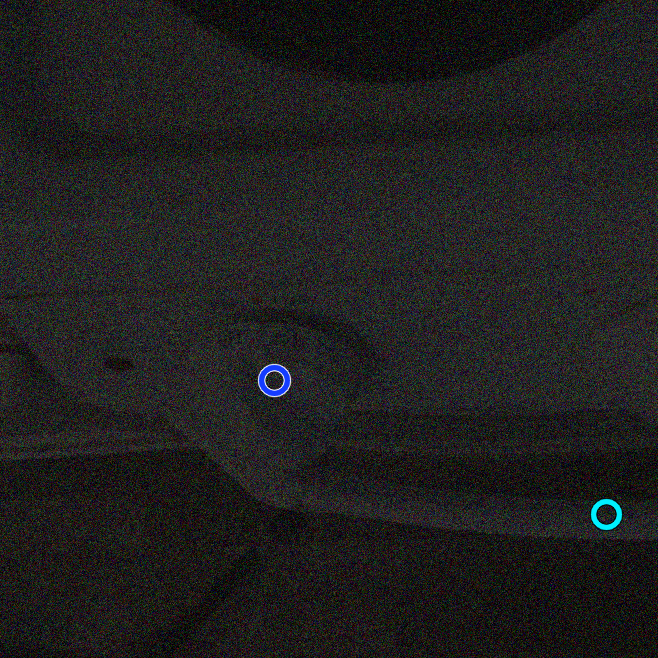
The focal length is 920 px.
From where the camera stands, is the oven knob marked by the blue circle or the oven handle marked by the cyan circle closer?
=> the oven knob
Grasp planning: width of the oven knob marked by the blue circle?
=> 5 centimetres
